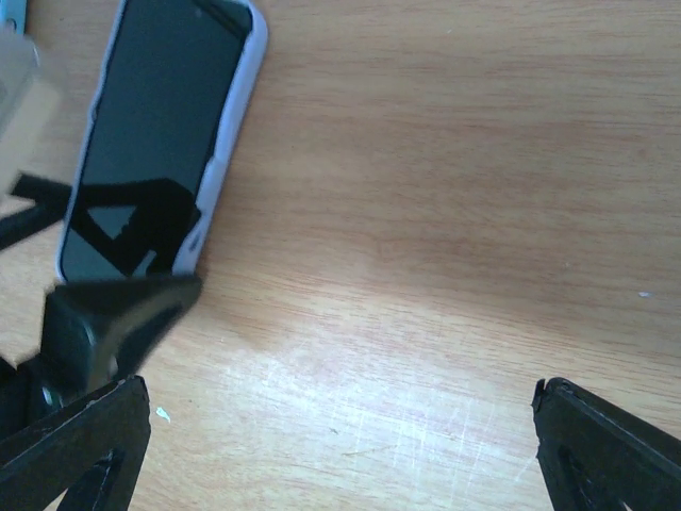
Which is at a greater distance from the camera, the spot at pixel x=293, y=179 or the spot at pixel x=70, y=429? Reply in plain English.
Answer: The spot at pixel x=293, y=179 sits farther back.
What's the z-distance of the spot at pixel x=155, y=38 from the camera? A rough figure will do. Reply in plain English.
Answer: About 7 inches.
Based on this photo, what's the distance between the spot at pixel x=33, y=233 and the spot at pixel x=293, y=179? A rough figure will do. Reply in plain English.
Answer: Around 5 inches, point to point.
